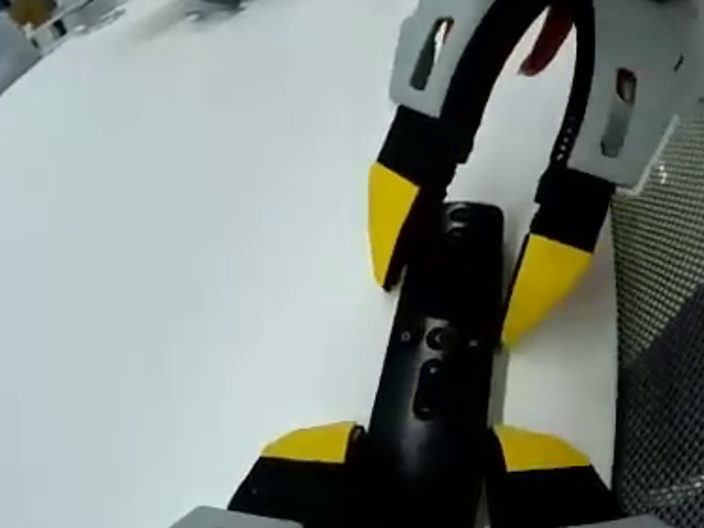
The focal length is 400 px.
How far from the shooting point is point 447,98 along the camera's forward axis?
0.120 m

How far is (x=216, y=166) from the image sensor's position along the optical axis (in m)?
0.246

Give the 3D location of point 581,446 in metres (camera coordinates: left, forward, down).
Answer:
(-0.081, 0.119, 0.071)

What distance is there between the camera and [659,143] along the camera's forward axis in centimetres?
8.3

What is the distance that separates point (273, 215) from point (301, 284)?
4.9 centimetres

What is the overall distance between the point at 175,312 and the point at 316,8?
406 millimetres

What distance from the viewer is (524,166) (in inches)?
7.98

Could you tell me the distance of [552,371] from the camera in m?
0.138

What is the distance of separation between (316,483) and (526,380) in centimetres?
9.6

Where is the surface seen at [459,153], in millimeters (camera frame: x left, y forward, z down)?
(-36, 127, -37)

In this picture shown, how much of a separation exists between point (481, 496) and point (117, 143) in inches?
13.97

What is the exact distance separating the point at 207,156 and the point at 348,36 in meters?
0.196

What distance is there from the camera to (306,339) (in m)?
0.166

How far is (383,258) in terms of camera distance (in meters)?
0.160

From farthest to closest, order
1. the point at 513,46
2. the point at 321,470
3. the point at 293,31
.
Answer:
the point at 293,31
the point at 513,46
the point at 321,470

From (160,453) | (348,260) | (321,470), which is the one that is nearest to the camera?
(321,470)

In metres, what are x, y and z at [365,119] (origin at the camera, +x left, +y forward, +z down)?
(-0.007, 0.251, -0.095)

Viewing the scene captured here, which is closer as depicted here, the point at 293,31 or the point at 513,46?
the point at 513,46

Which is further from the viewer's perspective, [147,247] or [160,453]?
[147,247]

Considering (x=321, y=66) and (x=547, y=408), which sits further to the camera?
(x=321, y=66)

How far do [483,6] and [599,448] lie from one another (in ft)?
0.532

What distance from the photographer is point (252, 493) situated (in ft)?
0.246

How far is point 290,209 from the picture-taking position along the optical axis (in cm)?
21.2
